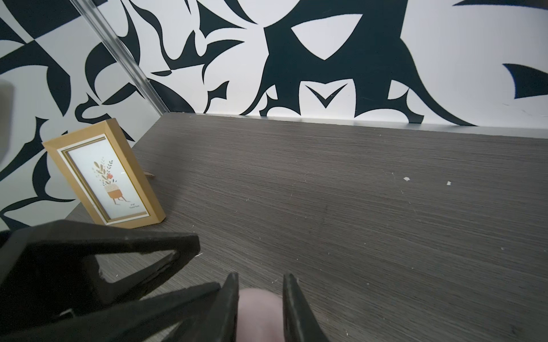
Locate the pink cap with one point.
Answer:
(259, 311)

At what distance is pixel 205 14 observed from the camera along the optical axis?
1.304 ft

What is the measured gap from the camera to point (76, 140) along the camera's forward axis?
0.327 m

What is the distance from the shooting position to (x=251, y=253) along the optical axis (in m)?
0.299

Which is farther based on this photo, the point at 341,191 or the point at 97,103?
the point at 97,103

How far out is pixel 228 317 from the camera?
0.067 meters

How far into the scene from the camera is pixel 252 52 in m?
0.413

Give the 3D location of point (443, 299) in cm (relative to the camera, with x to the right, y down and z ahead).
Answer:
(19.5, 12.8, 20.7)

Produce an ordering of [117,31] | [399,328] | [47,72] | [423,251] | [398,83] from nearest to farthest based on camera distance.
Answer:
[399,328] → [423,251] → [398,83] → [47,72] → [117,31]

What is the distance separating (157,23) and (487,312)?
0.719 meters

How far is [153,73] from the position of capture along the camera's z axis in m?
0.605

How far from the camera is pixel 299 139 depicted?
0.417 metres

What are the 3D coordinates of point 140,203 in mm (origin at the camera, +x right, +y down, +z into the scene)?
(-237, 56, 370)

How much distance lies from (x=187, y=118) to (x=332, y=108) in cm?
44.2

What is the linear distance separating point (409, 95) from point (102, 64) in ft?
2.543

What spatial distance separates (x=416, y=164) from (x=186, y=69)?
568 millimetres

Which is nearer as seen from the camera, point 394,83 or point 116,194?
point 394,83

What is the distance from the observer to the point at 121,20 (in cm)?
50.2
